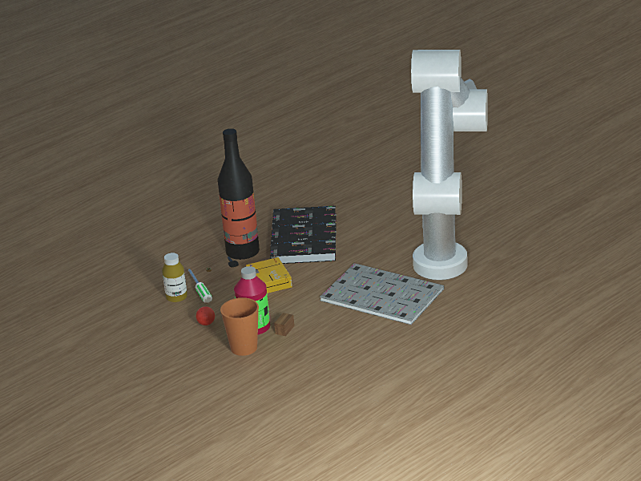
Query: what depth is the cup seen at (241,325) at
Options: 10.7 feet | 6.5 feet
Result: 10.7 feet
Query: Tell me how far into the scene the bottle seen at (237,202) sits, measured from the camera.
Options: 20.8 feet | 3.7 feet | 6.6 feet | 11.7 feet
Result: 11.7 feet
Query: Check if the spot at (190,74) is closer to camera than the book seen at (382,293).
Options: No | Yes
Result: No
